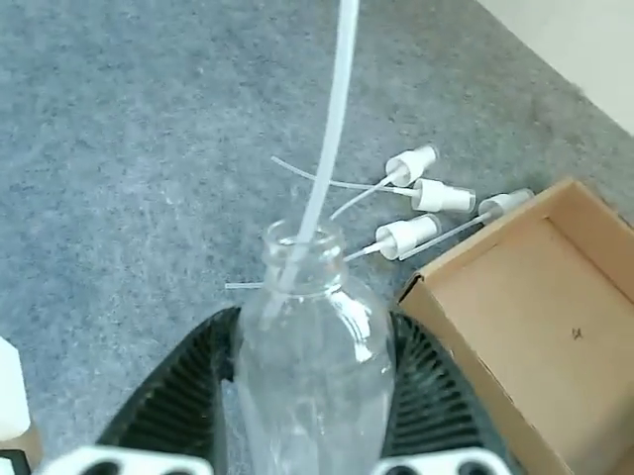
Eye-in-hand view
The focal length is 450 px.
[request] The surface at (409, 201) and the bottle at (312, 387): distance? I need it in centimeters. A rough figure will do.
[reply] 23 cm
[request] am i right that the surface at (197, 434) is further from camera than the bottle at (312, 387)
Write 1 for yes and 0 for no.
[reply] 0
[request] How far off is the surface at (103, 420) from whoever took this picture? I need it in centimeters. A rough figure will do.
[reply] 22 cm
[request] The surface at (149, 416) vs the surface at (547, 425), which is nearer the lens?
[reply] the surface at (149, 416)
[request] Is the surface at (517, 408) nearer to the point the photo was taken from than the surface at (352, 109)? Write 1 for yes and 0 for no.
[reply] 1
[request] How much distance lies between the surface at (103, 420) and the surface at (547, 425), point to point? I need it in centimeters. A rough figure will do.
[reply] 24 cm
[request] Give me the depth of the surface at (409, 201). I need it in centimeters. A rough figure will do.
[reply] 33 cm
